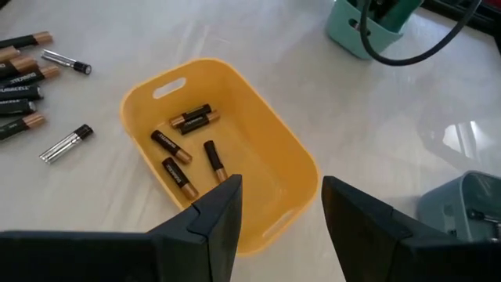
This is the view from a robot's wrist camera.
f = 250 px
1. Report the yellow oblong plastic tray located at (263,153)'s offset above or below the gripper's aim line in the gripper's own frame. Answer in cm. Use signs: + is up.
-4
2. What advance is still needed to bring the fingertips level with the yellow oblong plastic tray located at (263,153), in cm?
14
